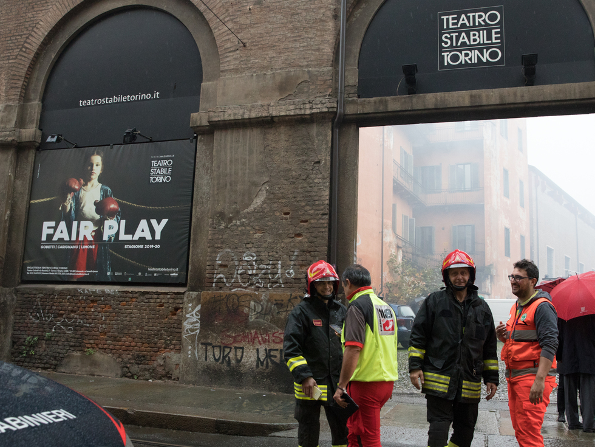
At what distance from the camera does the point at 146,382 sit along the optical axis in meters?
9.52

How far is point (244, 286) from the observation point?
30.8ft

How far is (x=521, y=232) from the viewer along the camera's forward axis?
3934cm

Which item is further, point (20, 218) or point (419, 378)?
point (20, 218)

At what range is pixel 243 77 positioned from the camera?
10.1 meters

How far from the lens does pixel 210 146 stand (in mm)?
10277

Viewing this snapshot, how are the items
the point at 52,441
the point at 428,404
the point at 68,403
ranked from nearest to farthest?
the point at 52,441 < the point at 68,403 < the point at 428,404

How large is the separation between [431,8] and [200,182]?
5374 millimetres

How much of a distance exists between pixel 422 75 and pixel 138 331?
23.3 feet

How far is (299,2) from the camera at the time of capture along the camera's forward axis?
1007 cm

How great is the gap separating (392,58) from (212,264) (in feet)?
16.5

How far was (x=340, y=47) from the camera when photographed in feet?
32.3

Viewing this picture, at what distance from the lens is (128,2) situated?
11471 millimetres

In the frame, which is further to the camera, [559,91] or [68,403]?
[559,91]

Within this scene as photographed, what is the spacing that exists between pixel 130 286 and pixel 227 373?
9.04 feet

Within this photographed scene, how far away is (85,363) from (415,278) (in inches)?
837

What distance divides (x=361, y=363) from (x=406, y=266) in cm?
2576

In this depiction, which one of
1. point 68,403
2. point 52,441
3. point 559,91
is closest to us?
point 52,441

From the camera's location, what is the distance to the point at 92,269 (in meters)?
10.6

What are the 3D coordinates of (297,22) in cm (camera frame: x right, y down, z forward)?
(0, -375, 1001)

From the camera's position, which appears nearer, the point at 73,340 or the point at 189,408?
the point at 189,408

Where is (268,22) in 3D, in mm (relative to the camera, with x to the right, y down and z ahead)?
(-555, -3808, 10174)

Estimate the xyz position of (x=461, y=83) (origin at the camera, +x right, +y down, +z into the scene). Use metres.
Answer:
(2.88, -2.45, 9.41)
